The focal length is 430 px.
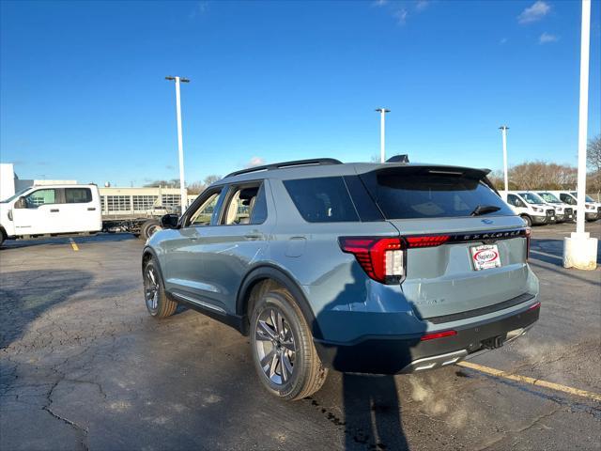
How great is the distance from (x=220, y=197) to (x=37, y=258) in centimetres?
1014

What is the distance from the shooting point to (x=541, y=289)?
703 cm

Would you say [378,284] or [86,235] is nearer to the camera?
[378,284]

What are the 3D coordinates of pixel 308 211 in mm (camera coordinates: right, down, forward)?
(60, -102, 3221)

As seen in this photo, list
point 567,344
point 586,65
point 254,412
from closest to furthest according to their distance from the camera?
1. point 254,412
2. point 567,344
3. point 586,65

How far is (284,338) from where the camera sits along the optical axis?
329 centimetres

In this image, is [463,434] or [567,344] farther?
[567,344]

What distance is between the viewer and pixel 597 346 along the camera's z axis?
4.46 metres

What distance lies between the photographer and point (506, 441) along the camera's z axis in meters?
2.75

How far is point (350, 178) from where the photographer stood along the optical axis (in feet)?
10.1

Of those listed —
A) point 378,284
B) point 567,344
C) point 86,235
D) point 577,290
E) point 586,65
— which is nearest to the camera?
point 378,284

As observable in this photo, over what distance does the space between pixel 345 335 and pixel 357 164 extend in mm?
1199

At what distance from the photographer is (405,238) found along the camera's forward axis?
8.72ft

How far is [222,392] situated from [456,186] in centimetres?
248

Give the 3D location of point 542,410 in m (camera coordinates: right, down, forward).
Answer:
(1.77, 1.35, 3.14)

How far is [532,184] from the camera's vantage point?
58.7 m

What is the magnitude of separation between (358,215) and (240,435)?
1.65 m

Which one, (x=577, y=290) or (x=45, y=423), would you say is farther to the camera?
(x=577, y=290)

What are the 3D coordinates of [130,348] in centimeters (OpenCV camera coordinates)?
(-180, 129, 452)

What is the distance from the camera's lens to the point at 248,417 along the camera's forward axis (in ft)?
10.0

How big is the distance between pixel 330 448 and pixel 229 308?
62.7 inches

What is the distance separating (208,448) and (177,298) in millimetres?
2479

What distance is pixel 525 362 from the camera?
4043mm
